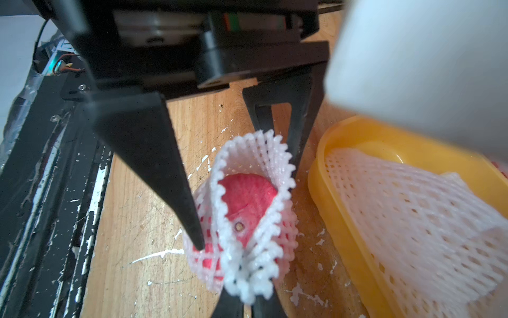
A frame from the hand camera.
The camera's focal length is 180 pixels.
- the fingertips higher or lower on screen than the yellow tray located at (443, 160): lower
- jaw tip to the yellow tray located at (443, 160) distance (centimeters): 23
